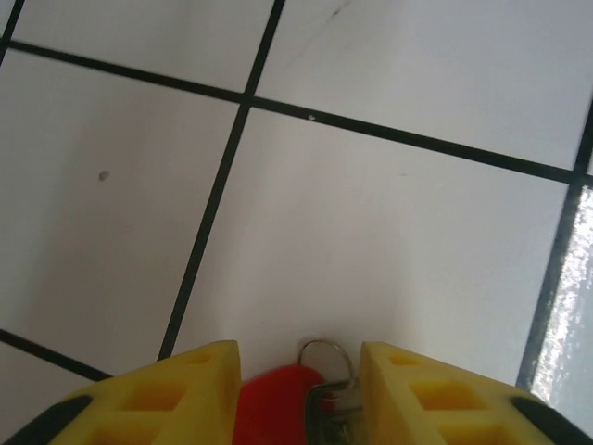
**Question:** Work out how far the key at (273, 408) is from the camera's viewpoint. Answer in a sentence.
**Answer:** From the viewpoint of this photo, the key at (273, 408) is 10.2 cm away.

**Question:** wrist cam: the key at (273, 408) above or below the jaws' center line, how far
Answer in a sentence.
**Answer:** The up/down move of the end effector in its own frame that lines it up with the key at (273, 408) is 1.9 cm down.

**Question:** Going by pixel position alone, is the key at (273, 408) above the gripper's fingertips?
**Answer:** No.

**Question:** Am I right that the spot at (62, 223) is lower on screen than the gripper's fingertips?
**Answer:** No.

